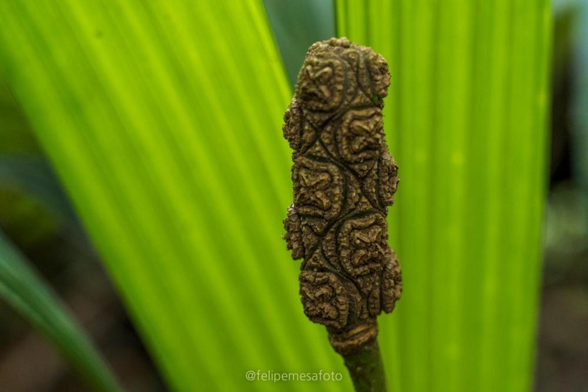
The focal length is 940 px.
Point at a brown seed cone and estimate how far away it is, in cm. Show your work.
Pixel: (341, 191)
Edges: (334, 38), (348, 351)
Span in pixels = √((348 − 334)² + (351 − 38)²) = 313 px
Real span ≈ 6.4 cm
Depth = focal length × real span ÷ span in pixels = 940 × 6.4 ÷ 313 = 19.2 cm
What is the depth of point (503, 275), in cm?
27.1
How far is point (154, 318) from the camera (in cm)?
27.5
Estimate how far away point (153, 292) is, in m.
0.272
